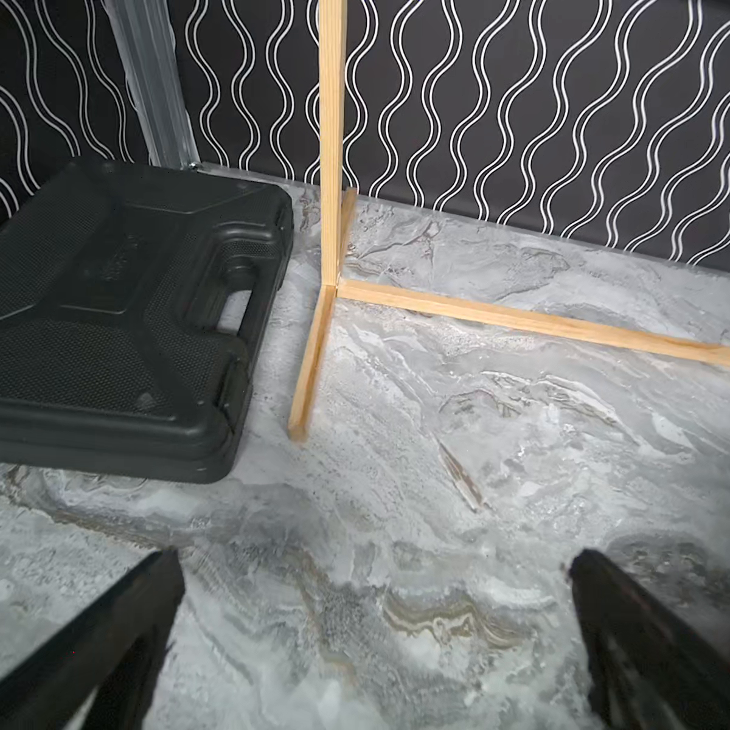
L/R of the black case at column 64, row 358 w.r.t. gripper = left
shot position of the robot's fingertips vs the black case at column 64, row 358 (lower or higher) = lower
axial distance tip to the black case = 135 millimetres
